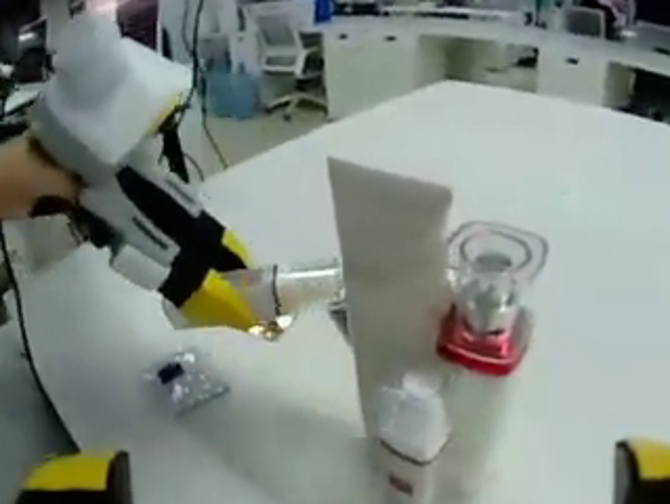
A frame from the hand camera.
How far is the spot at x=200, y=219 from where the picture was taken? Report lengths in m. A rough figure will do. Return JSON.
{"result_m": 0.29}
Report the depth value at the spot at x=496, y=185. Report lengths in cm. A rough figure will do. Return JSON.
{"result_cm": 57}
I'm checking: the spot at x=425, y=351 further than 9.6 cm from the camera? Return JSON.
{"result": true}
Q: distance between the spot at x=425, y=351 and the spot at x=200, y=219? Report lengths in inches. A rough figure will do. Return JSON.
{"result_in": 7}
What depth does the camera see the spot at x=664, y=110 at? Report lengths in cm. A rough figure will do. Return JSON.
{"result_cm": 220}
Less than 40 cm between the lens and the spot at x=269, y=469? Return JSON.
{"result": true}
